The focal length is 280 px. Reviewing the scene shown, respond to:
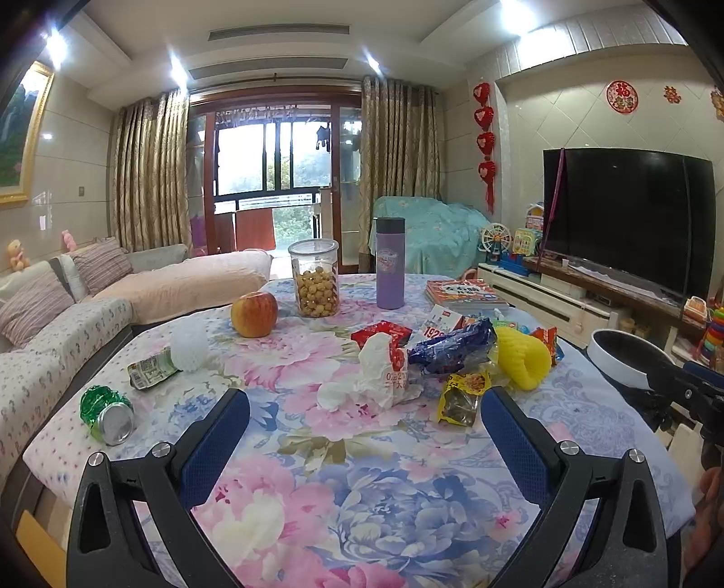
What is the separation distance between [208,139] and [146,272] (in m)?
1.46

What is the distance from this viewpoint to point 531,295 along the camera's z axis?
5.297 feet

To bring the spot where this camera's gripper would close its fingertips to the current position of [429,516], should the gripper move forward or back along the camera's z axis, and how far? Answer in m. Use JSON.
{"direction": "forward", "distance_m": 0.067}

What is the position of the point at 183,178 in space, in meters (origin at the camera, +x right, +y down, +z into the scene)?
(-1.711, -1.268, 2.111)

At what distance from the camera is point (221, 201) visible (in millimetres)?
3003

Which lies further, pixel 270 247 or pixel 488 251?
pixel 270 247

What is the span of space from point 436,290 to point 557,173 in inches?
64.14

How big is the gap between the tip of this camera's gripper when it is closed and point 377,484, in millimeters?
166

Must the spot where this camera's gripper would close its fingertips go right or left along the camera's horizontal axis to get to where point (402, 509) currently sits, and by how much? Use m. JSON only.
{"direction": "right", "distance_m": 0.033}

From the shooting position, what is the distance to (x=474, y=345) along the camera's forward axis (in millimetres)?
340

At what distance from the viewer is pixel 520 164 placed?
186.6 centimetres

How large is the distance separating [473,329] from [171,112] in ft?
9.89

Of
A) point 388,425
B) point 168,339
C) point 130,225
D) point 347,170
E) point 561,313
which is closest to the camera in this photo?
point 388,425

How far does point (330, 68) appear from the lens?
6.374 ft

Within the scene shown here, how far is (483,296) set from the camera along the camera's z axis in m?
0.60

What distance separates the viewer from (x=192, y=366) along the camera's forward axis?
405mm

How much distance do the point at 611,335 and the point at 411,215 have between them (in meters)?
2.15

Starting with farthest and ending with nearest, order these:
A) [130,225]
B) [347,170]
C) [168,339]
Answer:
1. [347,170]
2. [130,225]
3. [168,339]

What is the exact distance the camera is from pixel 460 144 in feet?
8.17

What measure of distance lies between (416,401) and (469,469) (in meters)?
0.12

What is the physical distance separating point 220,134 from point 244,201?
94.9 cm

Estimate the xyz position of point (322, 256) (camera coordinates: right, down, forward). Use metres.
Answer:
(-0.085, -0.114, 0.570)

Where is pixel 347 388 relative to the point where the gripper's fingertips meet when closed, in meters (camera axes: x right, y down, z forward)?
(-0.023, 0.069, 0.251)

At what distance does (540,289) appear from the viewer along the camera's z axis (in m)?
1.54

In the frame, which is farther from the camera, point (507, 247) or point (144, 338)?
point (507, 247)

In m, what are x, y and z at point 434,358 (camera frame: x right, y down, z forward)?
(0.090, 0.059, 0.358)

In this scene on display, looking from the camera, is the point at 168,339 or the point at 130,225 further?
the point at 130,225
